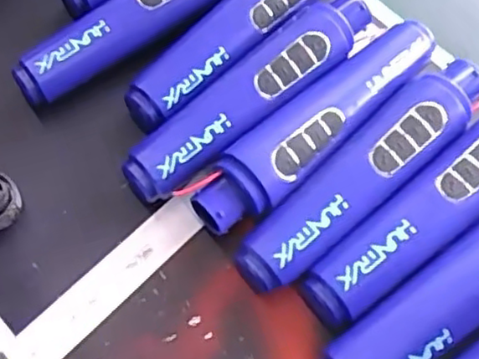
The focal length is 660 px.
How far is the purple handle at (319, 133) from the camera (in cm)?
37.4
